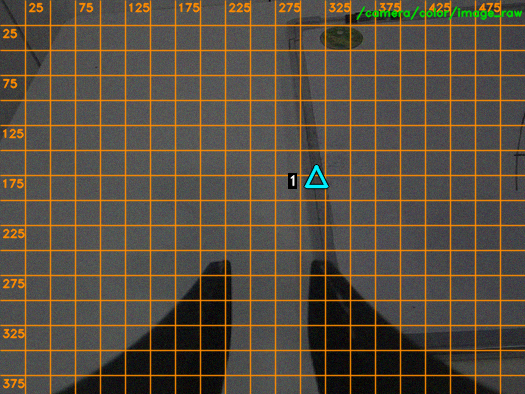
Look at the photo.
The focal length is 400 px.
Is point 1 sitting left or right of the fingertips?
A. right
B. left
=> A
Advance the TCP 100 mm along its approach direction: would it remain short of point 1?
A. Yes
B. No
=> A
